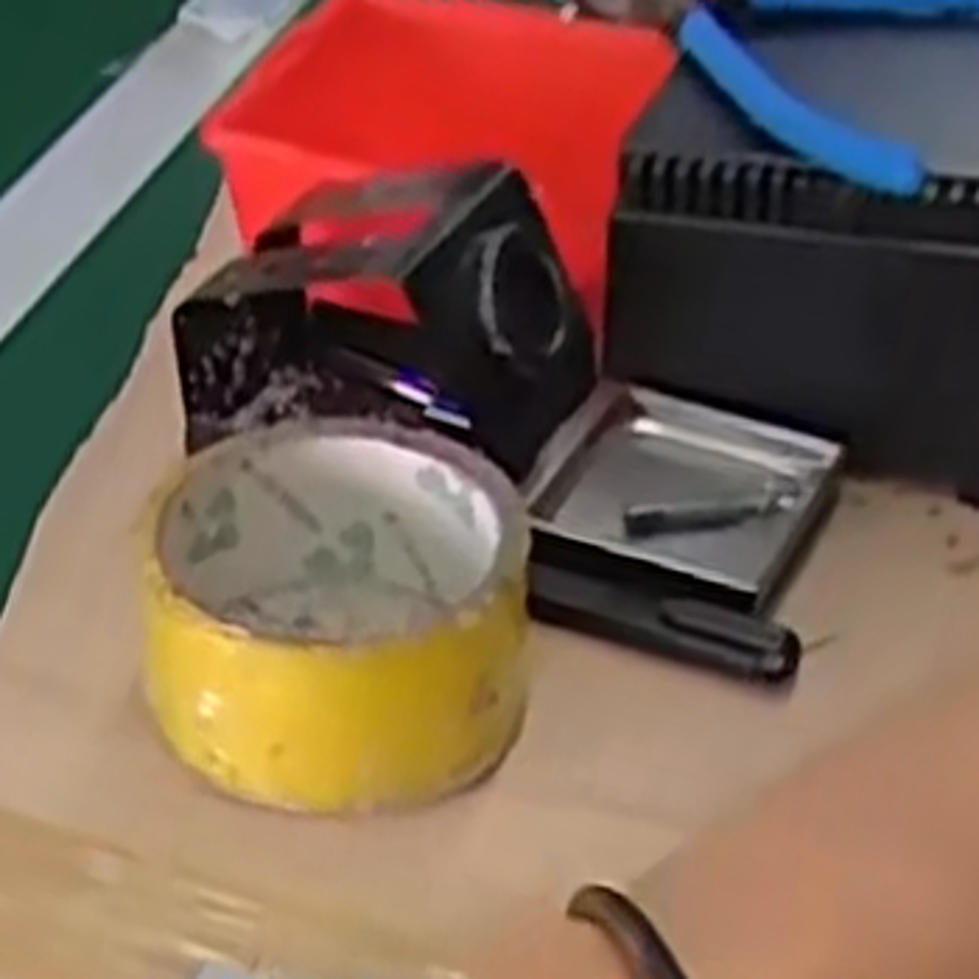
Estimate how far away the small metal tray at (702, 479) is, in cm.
50.7
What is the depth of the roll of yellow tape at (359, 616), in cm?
45.1
